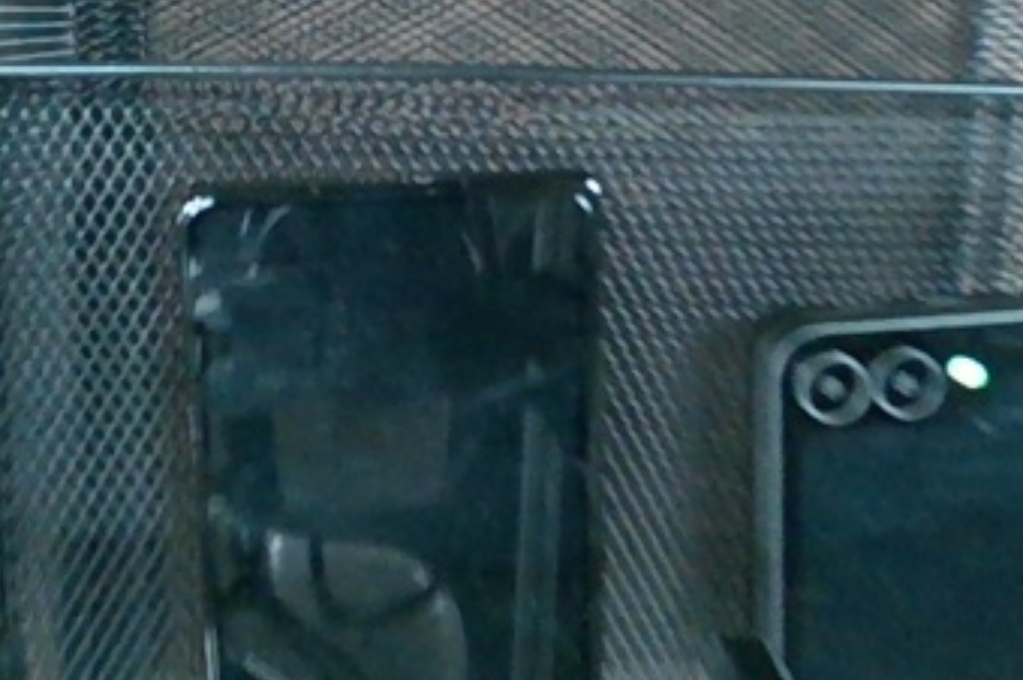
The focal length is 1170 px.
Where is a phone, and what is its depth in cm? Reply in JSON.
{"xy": [392, 335], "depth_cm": 19.6}
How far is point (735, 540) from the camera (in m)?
0.22
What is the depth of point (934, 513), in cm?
20.7
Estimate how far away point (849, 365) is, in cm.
20.2
